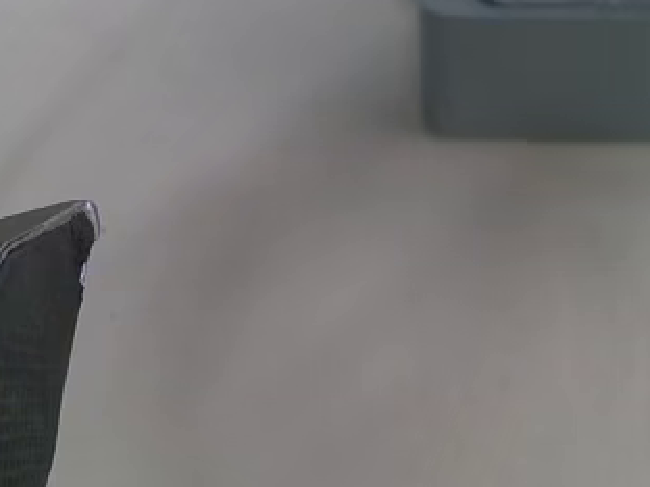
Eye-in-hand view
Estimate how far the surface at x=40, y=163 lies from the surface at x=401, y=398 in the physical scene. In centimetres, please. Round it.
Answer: About 10 centimetres.
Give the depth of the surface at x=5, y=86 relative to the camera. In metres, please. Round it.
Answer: About 0.19 metres.
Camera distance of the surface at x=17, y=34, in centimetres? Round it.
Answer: About 20 centimetres.
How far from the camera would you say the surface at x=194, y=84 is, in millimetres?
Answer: About 185 millimetres.
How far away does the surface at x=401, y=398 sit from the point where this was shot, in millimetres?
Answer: About 152 millimetres.
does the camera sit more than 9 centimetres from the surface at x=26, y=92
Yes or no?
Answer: Yes.
